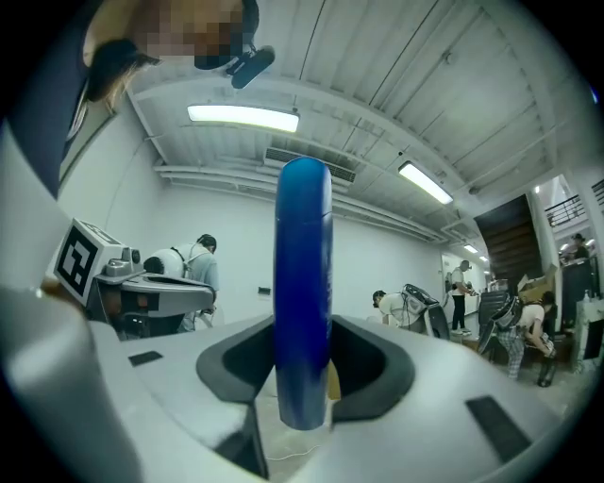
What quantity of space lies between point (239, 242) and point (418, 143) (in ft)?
9.326

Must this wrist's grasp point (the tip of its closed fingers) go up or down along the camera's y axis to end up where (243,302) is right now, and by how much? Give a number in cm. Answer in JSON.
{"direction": "down", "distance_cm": 89.4}

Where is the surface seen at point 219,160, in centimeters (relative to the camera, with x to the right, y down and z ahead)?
(-139.1, -134.8, 196.7)

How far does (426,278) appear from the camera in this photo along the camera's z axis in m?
3.031

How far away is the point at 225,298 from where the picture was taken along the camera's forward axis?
2001mm

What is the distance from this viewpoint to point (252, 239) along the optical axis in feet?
7.521

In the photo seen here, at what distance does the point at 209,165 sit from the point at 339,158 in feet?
7.004

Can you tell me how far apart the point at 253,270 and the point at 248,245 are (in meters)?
0.408

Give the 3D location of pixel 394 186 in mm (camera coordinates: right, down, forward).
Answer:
(1583, -988, 2175)

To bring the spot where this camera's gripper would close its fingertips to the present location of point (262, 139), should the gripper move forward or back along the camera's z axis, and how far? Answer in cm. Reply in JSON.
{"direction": "forward", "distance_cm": 156.2}

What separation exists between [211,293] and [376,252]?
3.062 m

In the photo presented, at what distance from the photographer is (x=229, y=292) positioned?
6.681 ft

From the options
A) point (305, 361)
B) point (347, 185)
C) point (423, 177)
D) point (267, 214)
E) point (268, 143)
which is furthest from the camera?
point (267, 214)

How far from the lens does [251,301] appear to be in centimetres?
209.7

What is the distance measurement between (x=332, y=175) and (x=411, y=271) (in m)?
2.927

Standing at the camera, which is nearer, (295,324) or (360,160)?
(295,324)

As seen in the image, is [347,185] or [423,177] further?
[347,185]

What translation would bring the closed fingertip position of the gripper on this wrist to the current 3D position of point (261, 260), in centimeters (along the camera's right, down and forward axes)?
(-67.7, 24.7, 216.0)

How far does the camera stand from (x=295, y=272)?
6.6 cm

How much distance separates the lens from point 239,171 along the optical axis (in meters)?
1.907

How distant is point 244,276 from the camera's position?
7.038 feet

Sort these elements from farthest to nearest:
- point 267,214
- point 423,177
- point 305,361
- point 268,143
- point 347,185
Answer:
point 267,214 > point 347,185 > point 268,143 > point 423,177 > point 305,361

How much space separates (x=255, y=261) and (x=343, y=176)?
1.884 meters

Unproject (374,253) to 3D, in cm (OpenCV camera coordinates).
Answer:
(143.8, 22.2, 274.7)

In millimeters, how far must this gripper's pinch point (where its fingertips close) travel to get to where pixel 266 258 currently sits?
2280

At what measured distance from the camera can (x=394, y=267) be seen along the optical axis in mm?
2815
